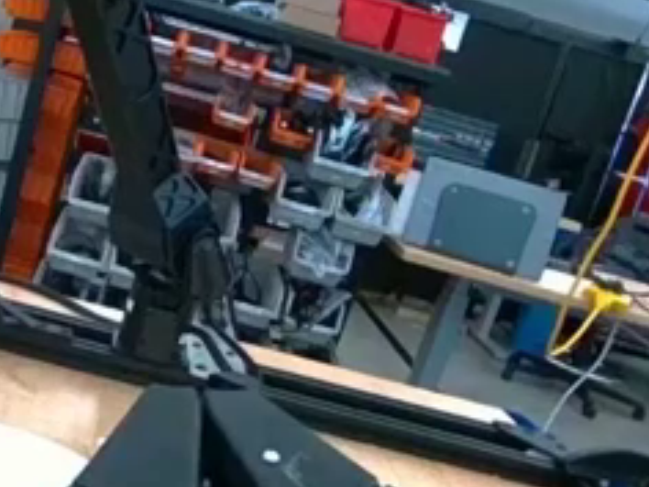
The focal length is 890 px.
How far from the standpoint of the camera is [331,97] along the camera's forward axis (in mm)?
2181

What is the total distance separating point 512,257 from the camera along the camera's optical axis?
91.44 inches

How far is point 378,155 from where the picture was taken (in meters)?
2.274

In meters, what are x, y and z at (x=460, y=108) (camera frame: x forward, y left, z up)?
(3.797, -0.513, 0.537)

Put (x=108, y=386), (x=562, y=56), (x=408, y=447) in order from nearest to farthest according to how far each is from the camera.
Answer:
(x=108, y=386) → (x=408, y=447) → (x=562, y=56)

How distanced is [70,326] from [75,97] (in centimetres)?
169.2

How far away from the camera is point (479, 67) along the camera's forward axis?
3.812 m

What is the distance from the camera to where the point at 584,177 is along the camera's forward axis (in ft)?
12.766

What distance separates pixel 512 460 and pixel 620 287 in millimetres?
1933

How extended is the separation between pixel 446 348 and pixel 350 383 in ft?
6.030

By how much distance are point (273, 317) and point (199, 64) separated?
0.637 meters

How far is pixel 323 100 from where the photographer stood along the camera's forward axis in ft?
7.169

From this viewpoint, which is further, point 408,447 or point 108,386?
point 408,447

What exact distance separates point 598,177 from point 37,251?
241.8 cm

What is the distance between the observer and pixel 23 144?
230.7 centimetres

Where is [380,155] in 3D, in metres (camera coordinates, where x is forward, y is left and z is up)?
(2.283, -0.124, 0.215)

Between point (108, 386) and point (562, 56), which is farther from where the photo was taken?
point (562, 56)

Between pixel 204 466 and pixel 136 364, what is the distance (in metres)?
0.639

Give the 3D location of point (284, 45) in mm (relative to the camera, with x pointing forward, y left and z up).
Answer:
(2171, 103, 472)

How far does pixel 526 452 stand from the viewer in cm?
81.6

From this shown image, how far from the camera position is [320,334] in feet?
7.512

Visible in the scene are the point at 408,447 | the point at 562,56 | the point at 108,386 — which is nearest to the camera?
the point at 108,386
